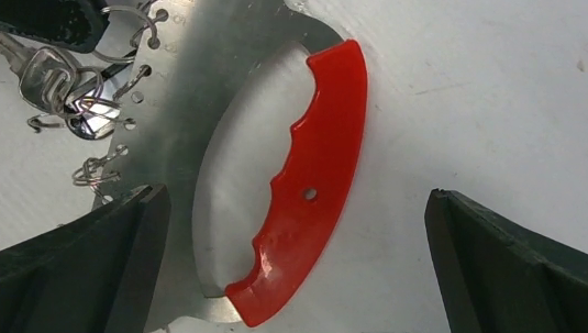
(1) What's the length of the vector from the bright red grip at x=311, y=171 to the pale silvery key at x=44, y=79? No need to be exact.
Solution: Roughly 0.11 m.
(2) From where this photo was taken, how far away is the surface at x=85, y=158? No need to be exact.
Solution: It's 0.19 m away.
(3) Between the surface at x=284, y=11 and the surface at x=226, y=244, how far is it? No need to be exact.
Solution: Straight line: 0.09 m.
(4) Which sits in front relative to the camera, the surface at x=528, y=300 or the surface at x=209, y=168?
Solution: The surface at x=528, y=300 sits closer.
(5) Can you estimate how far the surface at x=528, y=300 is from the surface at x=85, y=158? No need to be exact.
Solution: Close to 0.17 m.
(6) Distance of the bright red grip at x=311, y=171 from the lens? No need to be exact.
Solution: Roughly 0.18 m.
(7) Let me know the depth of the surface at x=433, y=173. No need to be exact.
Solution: Somewhere near 0.19 m.
